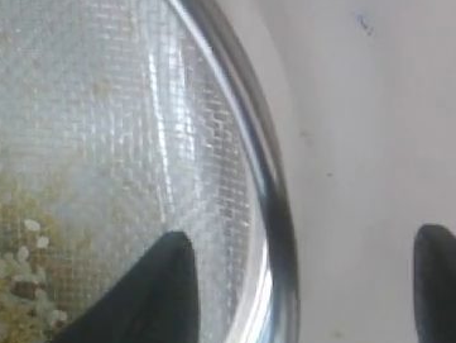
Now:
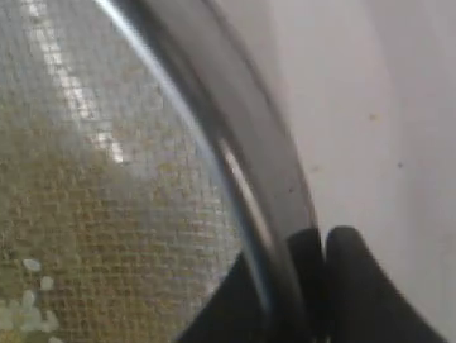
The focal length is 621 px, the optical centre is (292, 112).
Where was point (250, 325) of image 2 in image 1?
on the gripper
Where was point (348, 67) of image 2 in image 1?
[276, 95]
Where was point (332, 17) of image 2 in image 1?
[263, 53]
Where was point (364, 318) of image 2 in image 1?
on the gripper
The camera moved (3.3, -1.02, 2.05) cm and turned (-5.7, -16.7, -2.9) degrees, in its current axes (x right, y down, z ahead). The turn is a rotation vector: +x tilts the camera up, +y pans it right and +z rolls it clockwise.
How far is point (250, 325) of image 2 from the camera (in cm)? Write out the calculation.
Match in image 1: it moves with the camera, so can't triangulate
Depth ≈ 8.3 cm
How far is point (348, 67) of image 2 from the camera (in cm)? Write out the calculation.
Match in image 1: (276, 95)
Lens distortion: small
Without the rotation = (276, 95) rotated by (5.7, 16.7, 2.9) degrees = (464, 35)
Disparity in x = 464 − 348 = 116 px
Pixels from centre = 464 − 292 = 172 px
Depth = (focal length × move right − pixels from centre × move ahead) ÷ disparity = (621 × 3.3 − 172 × 2.05) ÷ 116 = (2049.3 − 352.6) ÷ 116 = 1696.7 ÷ 116 = 14.6 cm
